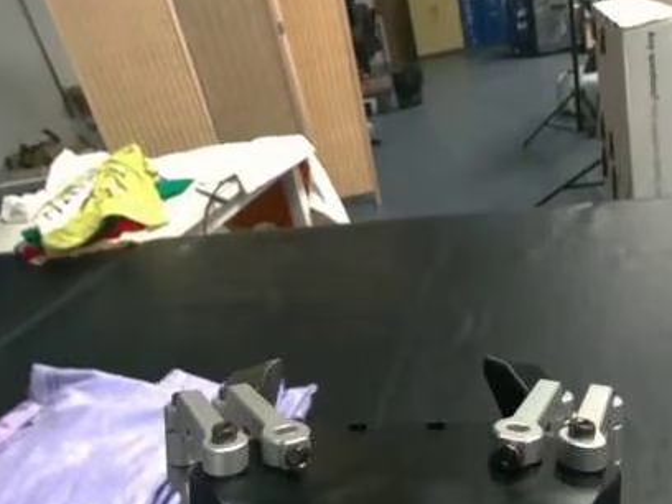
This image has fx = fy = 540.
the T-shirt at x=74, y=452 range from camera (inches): 15.5
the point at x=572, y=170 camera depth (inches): 108.9
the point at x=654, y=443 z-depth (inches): 12.4
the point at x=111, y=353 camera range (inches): 23.6
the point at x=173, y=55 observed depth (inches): 95.2
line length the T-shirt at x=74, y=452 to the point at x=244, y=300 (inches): 10.3
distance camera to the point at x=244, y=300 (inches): 24.7
